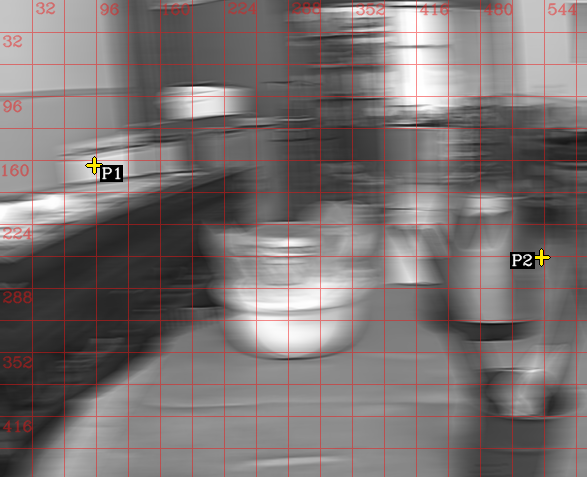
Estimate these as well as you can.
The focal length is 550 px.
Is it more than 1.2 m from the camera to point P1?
Yes
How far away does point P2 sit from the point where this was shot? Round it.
3.3 m
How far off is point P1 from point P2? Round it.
2.7 m
